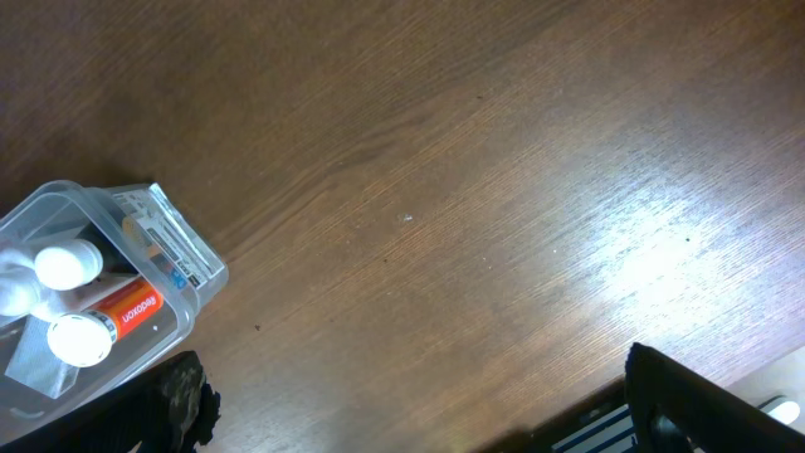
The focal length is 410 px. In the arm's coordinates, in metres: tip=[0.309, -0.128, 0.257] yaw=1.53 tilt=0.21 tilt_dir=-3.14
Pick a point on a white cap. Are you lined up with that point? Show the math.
White cap: at (68, 263)
Spot straight below the gripper: (403, 199)
Error right in the picture ≈ -0.208 m
Error up in the picture ≈ -0.025 m
Picture right, in the arm's axes = (cos(yaw), sin(yaw)) = (cos(1.53), sin(1.53)) = (0.041, 0.999)
Picture up, in the arm's axes = (-sin(yaw), cos(yaw)) = (-0.999, 0.041)
Move = error right * picture right + error up * picture up = -0.208 * (0.041, 0.999) + (-0.025) * (-0.999, 0.041) = (0.016, -0.209) m
Target = tip + move = (0.309, -0.128) + (0.016, -0.209) = (0.325, -0.337) m
Distance to move = sqrt(0.016^2 + (-0.209)^2) = 0.210 m
Lined up (within 0.02 m)? 0.210 >= 0.02, so no
